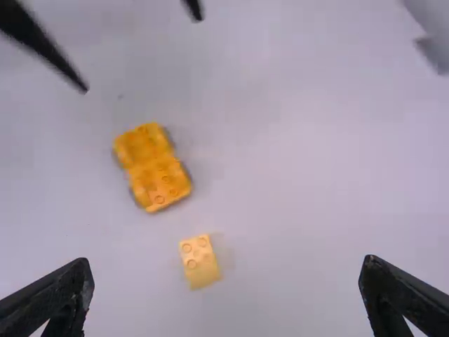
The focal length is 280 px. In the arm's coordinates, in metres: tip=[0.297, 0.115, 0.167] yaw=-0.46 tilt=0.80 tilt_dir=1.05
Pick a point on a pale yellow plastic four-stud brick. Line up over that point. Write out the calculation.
Pale yellow plastic four-stud brick: at (201, 270)
Where the gripper would land: (216, 271)
Gap right in the image ≈ -0.014 m
Gap up in the image ≈ 0.001 m
Image right, in the arm's axes = (cos(yaw), sin(yaw)) = (cos(-0.46), sin(-0.46)) = (0.896, -0.444)
Image up, in the arm's axes = (-sin(yaw), cos(yaw)) = (0.444, 0.896)
Move = gap right * image right + gap up * image up = -0.014 * (0.896, -0.444) + 0.001 * (0.444, 0.896) = (-0.012, 0.007) m
Goal = tip + move = (0.297, 0.115) + (-0.012, 0.007) = (0.285, 0.122) m
Length of the move = sqrt((-0.012)^2 + 0.007^2) = 0.014 m
Lined up before moving (within 0.02 m)? 0.014 < 0.02, so yes
